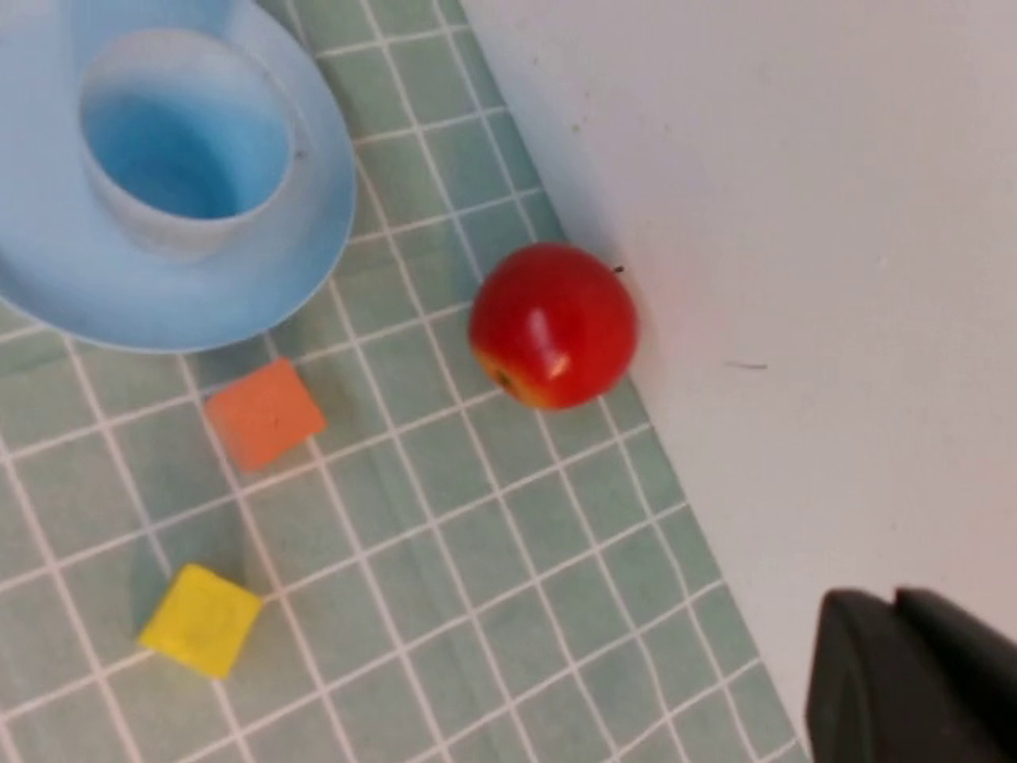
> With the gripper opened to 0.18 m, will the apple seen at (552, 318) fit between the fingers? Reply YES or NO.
YES.
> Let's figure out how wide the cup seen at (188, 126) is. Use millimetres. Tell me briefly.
Edge to edge, the cup seen at (188, 126) spans 82 mm.
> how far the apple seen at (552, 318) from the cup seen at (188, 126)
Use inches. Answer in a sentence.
The real-world distance between the apple seen at (552, 318) and the cup seen at (188, 126) is approximately 7.1 in.
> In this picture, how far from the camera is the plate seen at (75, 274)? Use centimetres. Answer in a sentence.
The camera is separated from the plate seen at (75, 274) by 41.4 cm.
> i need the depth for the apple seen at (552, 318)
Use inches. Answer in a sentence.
The apple seen at (552, 318) lies at roughly 17.7 in from the camera.
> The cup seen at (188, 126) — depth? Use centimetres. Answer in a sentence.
The cup seen at (188, 126) appears at a camera distance of 40.8 cm.
